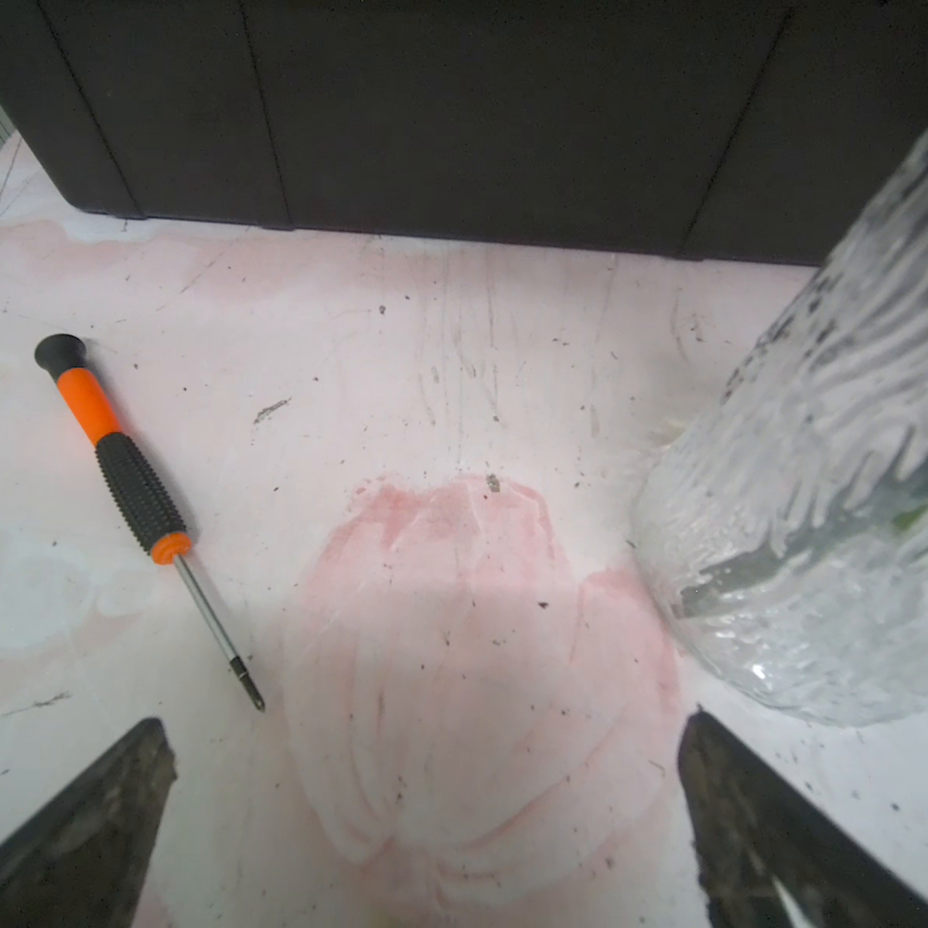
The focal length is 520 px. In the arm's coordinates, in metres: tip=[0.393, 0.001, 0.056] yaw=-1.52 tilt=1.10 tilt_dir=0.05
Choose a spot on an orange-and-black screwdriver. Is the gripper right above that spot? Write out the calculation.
Orange-and-black screwdriver: at (149, 510)
Spot straight below the gripper: (427, 775)
Error right in the picture ≈ -0.082 m
Error up in the picture ≈ 0.062 m
Picture right, in the arm's axes = (cos(yaw), sin(yaw)) = (cos(-1.52), sin(-1.52)) = (0.051, -0.999)
Picture up, in the arm's axes = (-sin(yaw), cos(yaw)) = (0.999, 0.051)
Move = error right × picture right + error up × picture up = -0.082 × (0.051, -0.999) + 0.062 × (0.999, 0.051) = (0.058, 0.085) m
New position = tip + move = (0.393, 0.001) + (0.058, 0.085) = (0.451, 0.086) m
Length of the move = √(0.058² + 0.085²) = 0.103 m
Lined up (within 0.02 m)? 0.103 ≥ 0.02, so no
